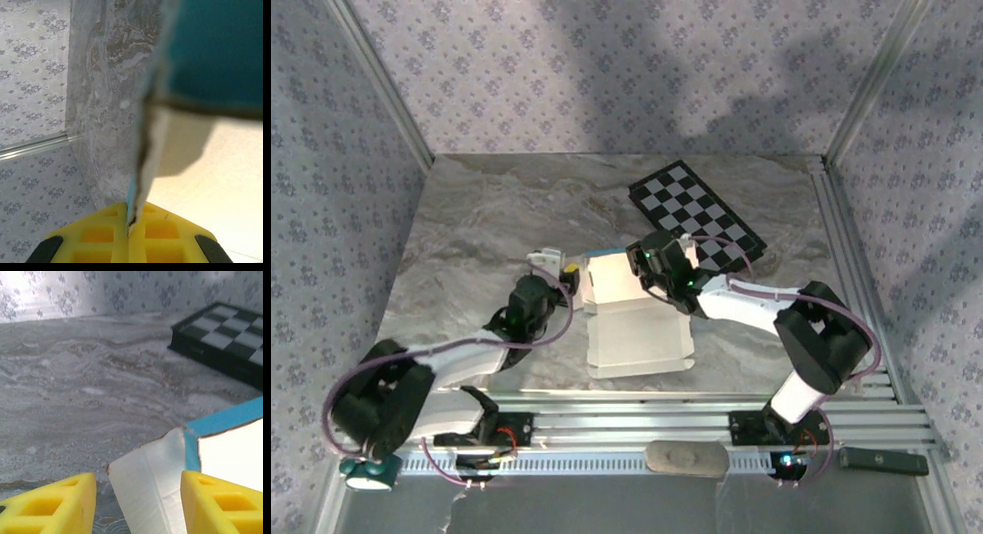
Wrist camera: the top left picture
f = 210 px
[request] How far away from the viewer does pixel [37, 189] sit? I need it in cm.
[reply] About 67.2cm.
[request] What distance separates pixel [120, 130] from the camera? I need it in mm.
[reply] About 372mm.
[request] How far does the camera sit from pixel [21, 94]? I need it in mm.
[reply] About 552mm.
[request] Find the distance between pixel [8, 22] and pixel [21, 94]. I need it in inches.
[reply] About 7.7in.
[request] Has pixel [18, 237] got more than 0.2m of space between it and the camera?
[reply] Yes.
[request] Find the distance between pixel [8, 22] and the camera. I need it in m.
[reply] About 0.400m.
